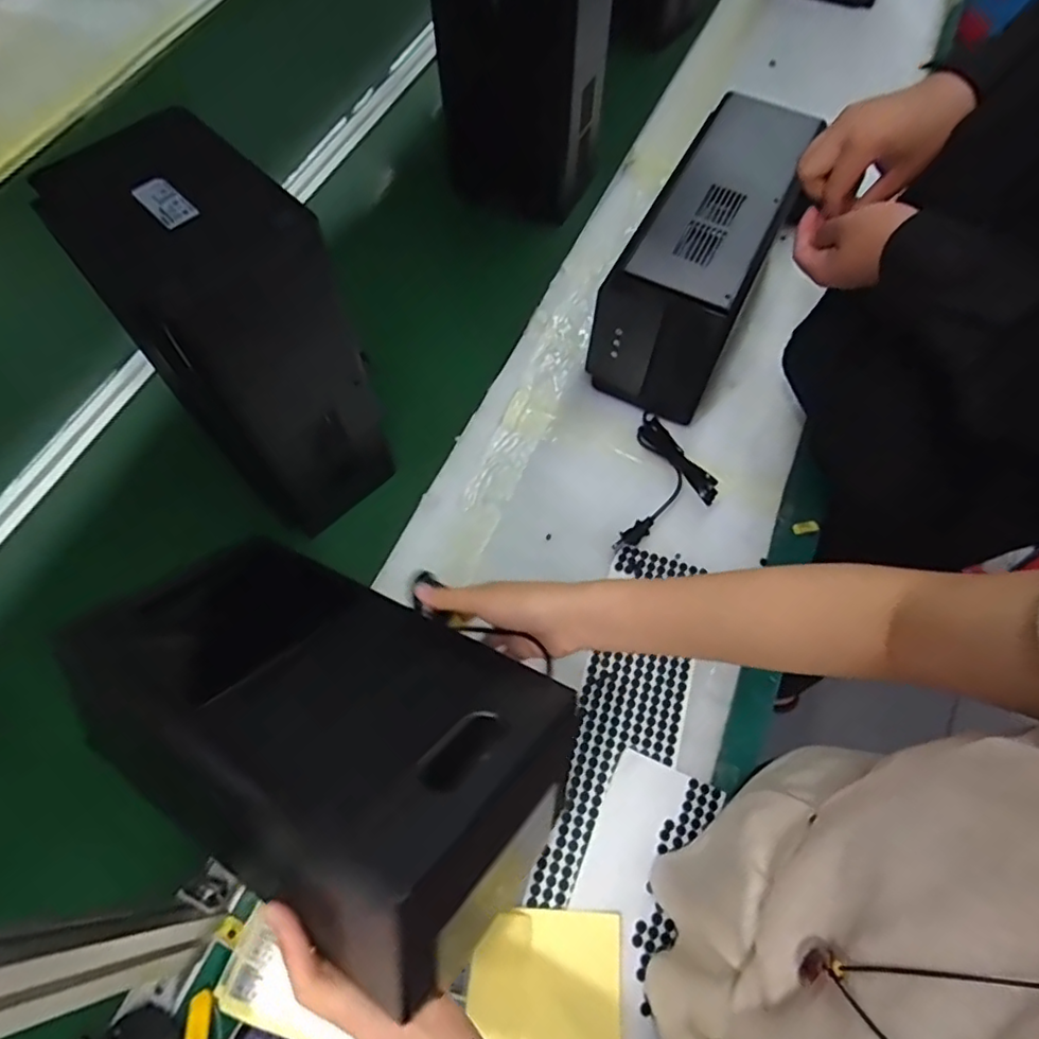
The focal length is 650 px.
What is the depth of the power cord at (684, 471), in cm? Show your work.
Endpoints: (648, 412), (621, 549)
True size ≈ 15.7 cm
Apparent size = sqrt((648 - 621)^2 + (549 - 412)^2) = 140 px
Distance from the camera = focal length * true size / apparent size = 650 * 15.7 / 140 = 72.9 cm
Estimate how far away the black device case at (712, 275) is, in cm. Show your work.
Endpoints: (767, 101), (622, 401)
True size ≈ 39.9 cm
Apparent size = sqrt((767 - 622)^2 + (401 - 101)^2) = 333 px
Distance from the camera = focal length * true size / apparent size = 650 * 39.9 / 333 = 77.9 cm
